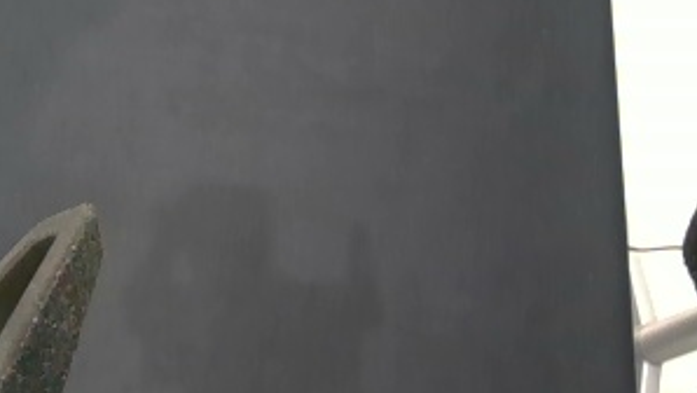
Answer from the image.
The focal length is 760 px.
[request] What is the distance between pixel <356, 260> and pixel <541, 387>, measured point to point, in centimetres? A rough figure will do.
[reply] I'd say 13 centimetres.
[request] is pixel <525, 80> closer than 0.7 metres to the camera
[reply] Yes.
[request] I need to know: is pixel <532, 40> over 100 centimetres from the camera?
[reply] No.
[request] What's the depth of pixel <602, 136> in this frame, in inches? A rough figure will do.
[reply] Looks like 20 inches.
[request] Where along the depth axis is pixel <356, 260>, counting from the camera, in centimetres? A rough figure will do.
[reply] Its depth is about 43 centimetres.
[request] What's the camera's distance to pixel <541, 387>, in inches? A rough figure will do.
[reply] It's 17 inches away.
